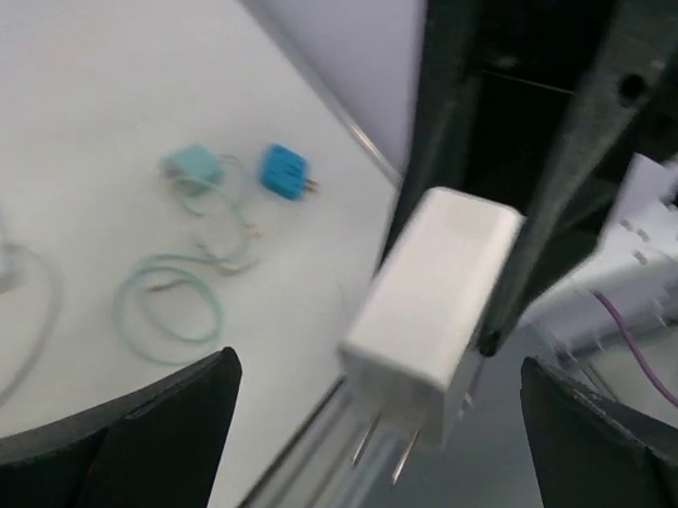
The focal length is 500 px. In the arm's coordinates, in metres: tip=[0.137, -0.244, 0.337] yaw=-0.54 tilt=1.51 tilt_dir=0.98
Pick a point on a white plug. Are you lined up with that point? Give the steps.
White plug: at (409, 359)
Going straight down, the gripper lands at: (378, 365)
Gap right in the picture ≈ -0.014 m, after correcting for the viewing angle (in raw pixels, the point is right of the landing spot)
Gap up in the picture ≈ -0.015 m
Picture right, in the arm's axes = (cos(yaw), sin(yaw)) = (cos(-0.54), sin(-0.54)) = (0.858, -0.514)
Picture up, in the arm's axes = (-sin(yaw), cos(yaw)) = (0.514, 0.858)
Move = gap right × picture right + gap up × picture up = -0.014 × (0.858, -0.514) + (-0.015) × (0.514, 0.858) = (-0.020, -0.006) m
Goal = tip + move = (0.137, -0.244) + (-0.020, -0.006) = (0.117, -0.250) m
Distance to move = √((-0.020)² + (-0.006)²) = 0.021 m
Lined up (within 0.02 m)? 0.021 ≥ 0.02, so no
